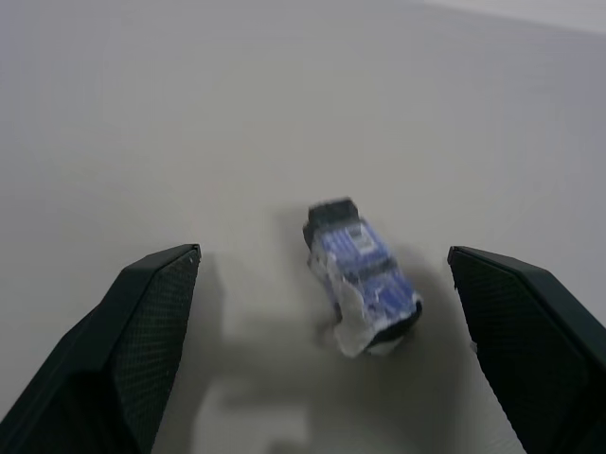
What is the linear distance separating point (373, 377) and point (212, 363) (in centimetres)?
3.9

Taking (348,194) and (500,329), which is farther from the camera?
(348,194)

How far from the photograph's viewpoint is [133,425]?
0.203ft

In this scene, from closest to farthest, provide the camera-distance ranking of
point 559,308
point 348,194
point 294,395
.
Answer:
point 559,308, point 294,395, point 348,194

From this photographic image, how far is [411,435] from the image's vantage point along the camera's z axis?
0.264ft

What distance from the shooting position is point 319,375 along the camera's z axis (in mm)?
90

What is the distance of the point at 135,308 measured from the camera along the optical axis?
0.208ft

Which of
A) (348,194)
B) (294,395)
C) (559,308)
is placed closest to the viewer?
(559,308)

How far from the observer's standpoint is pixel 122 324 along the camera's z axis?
0.06 metres

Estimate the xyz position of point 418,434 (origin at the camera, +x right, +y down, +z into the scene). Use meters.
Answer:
(0.025, 0.045, 0.080)

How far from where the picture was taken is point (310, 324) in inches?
3.86

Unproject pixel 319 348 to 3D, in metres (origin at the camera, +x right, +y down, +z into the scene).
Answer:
(0.004, 0.031, 0.094)

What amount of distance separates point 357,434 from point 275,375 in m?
0.02

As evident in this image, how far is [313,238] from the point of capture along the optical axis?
9.8 centimetres

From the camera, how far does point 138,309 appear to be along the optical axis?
0.06 meters

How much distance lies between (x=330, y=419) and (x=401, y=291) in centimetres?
3.4

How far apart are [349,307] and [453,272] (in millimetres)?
29

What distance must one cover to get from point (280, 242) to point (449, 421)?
2.41 inches

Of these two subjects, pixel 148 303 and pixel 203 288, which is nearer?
pixel 148 303

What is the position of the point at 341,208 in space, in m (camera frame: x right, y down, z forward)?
(0.011, -0.006, 0.102)

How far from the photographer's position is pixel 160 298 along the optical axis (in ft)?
0.24

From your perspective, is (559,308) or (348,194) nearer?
(559,308)

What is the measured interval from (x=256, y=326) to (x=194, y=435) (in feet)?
0.09
